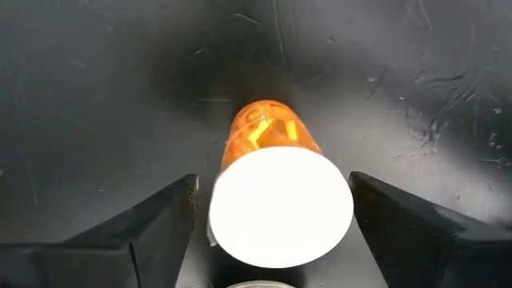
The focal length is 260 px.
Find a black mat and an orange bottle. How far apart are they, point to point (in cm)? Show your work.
Black mat: pixel (95, 95), depth ≈ 12.8 cm
Orange bottle: pixel (272, 184), depth ≈ 8.4 cm
Difference across the image ≈ 9.2 cm
Depth difference = 12.8 - 8.4 = 4.4 cm
Distance = sqrt(difference across the image^2 + depth difference^2) = sqrt(9.2^2 + 4.4^2) = 10.2 cm
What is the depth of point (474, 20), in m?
0.13
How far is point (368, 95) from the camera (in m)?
0.14
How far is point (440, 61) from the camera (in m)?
0.14
